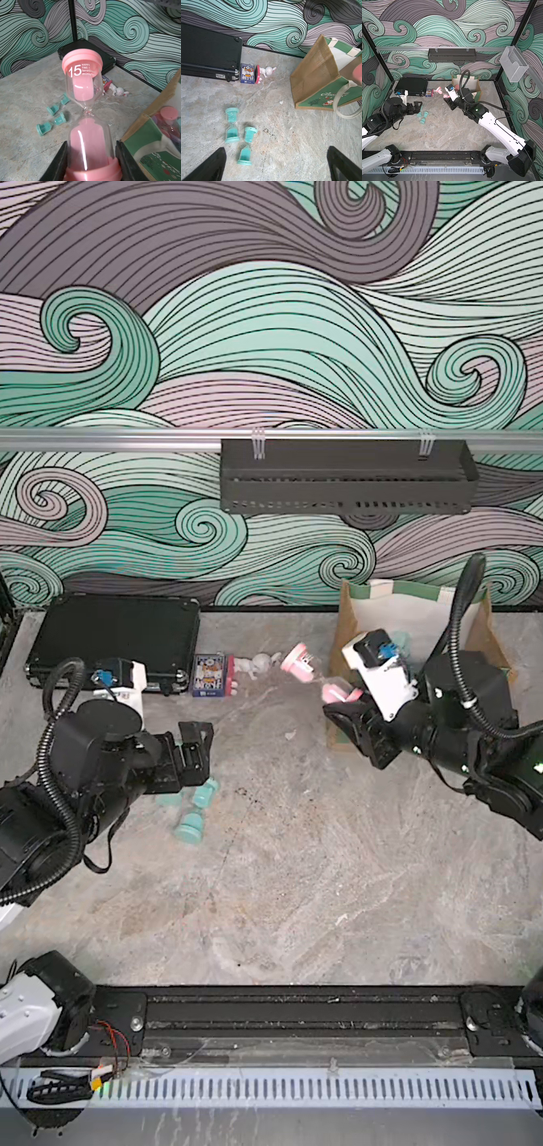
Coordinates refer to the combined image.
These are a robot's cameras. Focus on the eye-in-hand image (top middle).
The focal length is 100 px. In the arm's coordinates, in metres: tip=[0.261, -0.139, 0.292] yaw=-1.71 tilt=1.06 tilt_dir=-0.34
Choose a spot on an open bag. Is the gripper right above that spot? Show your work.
Open bag: at (312, 75)
Spot straight below the gripper: (246, 156)
Error right in the image ~ 0.196 m
Error up in the image ~ 0.252 m
Image right, in the arm's axes = (cos(yaw), sin(yaw)) = (cos(-1.71), sin(-1.71)) = (-0.139, -0.990)
Image up, in the arm's axes = (-sin(yaw), cos(yaw)) = (0.990, -0.139)
Move = error right * image right + error up * image up = 0.196 * (-0.139, -0.990) + 0.252 * (0.990, -0.139) = (0.222, -0.229) m
Goal = tip + move = (0.261, -0.139) + (0.222, -0.229) = (0.483, -0.368) m
Distance to move = sqrt(0.222**2 + (-0.229)**2) = 0.319 m
Lined up (within 0.02 m)? 0.319 >= 0.02, so no
